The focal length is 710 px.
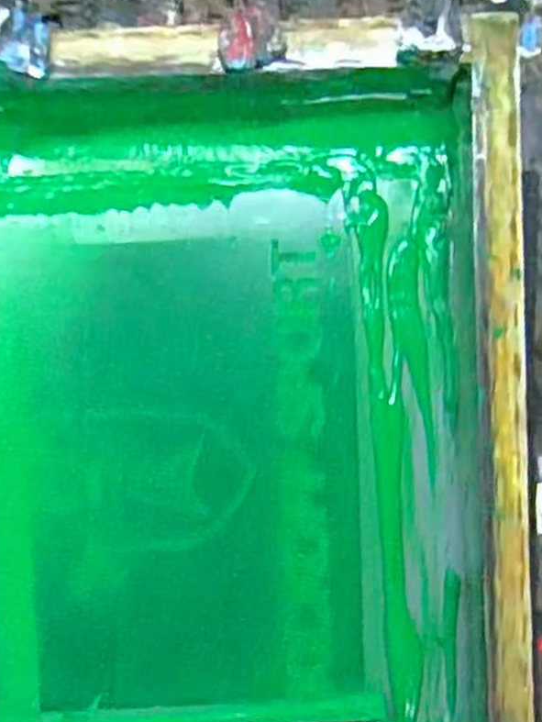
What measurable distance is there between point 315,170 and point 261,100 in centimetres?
5.3

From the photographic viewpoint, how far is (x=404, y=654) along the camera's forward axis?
45.4cm

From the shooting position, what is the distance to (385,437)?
0.471 m

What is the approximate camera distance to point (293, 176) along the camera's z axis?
0.488 meters

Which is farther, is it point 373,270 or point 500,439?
point 373,270

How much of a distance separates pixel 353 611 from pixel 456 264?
0.237 m

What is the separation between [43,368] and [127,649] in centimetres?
19.5

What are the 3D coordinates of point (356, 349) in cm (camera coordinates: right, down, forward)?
(5.5, -0.3, 47.6)

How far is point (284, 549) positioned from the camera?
18.00 inches

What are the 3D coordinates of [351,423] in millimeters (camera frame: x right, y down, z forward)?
(52, 45, 470)

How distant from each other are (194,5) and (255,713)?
457 millimetres

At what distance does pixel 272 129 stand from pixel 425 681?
0.373 meters

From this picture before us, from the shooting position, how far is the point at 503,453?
0.436 meters

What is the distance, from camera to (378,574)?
1.508ft

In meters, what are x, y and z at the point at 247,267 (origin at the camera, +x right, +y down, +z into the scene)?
(-0.017, -0.056, 0.477)

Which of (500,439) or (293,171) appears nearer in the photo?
(500,439)

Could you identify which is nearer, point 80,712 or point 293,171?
point 80,712

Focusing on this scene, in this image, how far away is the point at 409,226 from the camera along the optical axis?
0.490 meters

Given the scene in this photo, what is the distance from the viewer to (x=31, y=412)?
0.461 m

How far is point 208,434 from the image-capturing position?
0.466 m

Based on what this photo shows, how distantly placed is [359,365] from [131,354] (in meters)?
0.150
